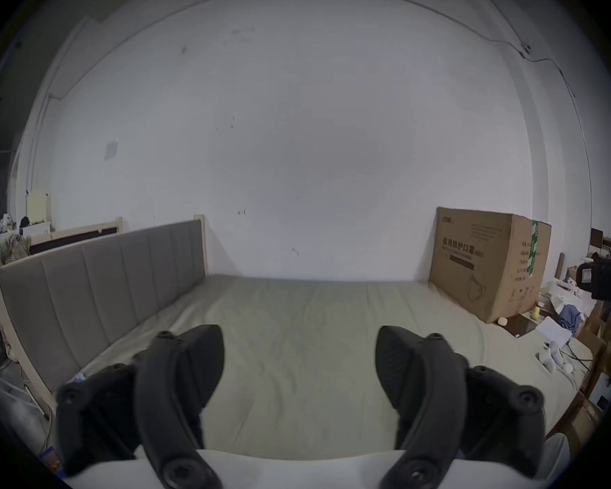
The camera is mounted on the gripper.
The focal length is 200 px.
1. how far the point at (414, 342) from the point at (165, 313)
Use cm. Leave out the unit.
90.1
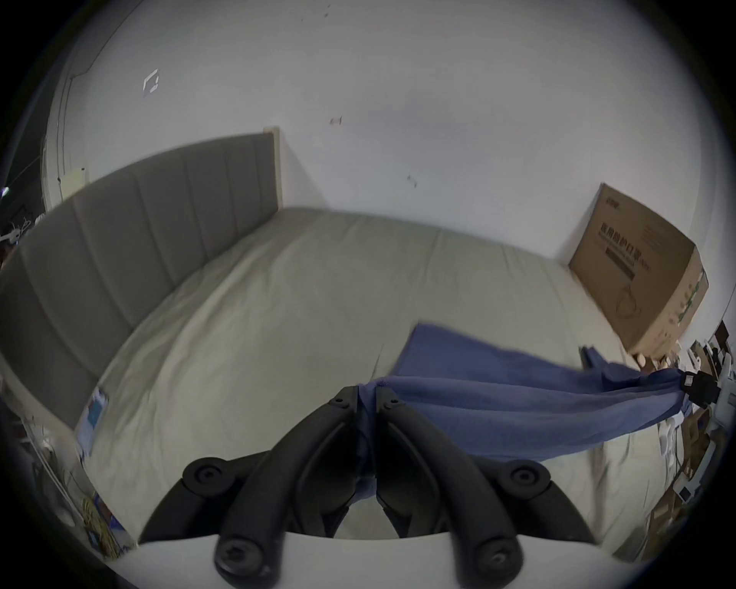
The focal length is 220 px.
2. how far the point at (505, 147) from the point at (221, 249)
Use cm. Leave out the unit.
109.6
